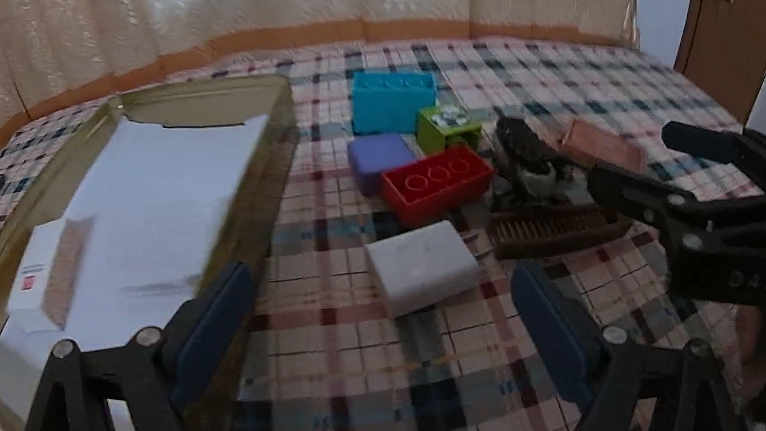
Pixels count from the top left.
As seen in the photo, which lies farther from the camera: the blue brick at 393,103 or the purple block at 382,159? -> The blue brick, I'd say.
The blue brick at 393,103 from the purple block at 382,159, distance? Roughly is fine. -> Approximately 2 inches.
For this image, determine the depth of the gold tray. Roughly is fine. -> Roughly 8 inches from the viewpoint.
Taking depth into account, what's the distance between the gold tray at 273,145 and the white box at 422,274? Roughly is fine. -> Approximately 5 inches.
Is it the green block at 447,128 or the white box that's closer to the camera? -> Should be the white box.
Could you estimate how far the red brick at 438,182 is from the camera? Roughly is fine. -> Looks like 8 inches.
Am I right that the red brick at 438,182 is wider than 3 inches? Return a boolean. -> False
